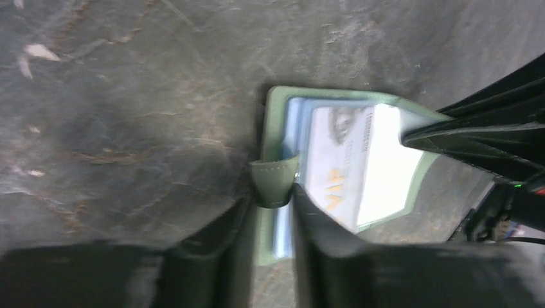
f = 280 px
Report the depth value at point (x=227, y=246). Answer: about 7.1 centimeters
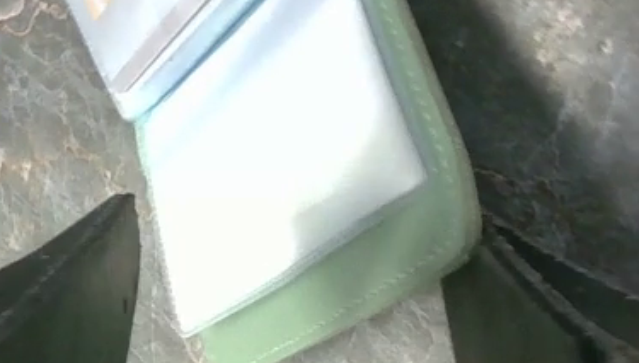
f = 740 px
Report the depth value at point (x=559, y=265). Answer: about 10.7 centimeters
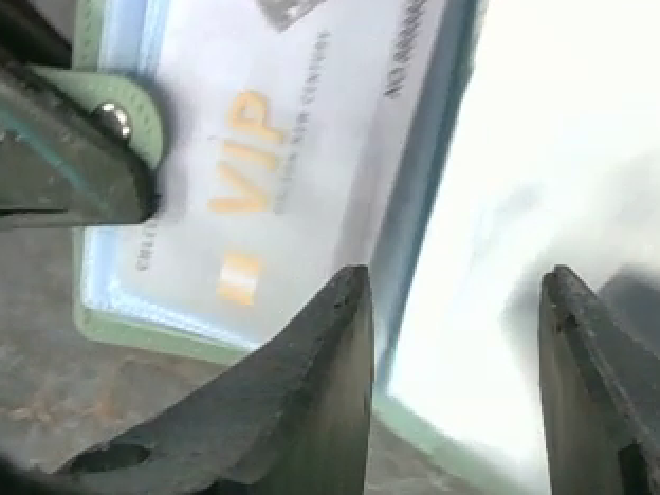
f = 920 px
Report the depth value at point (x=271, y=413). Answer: about 9.0 centimeters
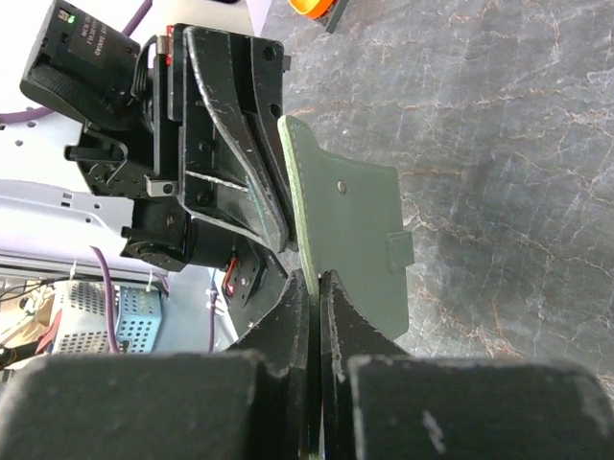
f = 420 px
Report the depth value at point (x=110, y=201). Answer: about 46.7 centimeters
